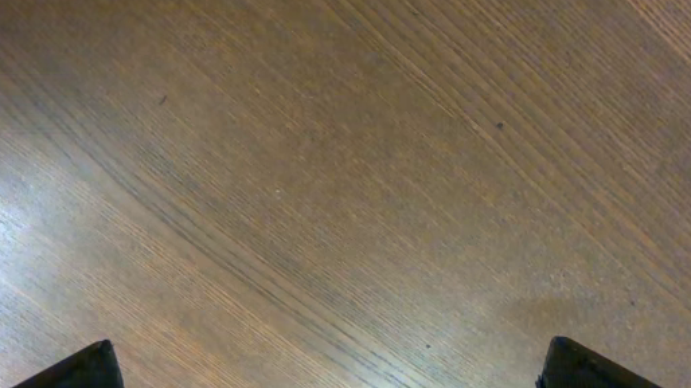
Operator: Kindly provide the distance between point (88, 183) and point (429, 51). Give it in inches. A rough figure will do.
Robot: 9 inches
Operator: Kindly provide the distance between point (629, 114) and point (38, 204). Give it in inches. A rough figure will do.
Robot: 14 inches
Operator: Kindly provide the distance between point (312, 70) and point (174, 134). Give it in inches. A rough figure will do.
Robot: 4 inches
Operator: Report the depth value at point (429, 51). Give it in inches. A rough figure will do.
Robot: 10 inches
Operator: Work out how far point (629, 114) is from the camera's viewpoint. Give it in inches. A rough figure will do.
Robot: 10 inches
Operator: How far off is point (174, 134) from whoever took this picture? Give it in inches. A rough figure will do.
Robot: 10 inches
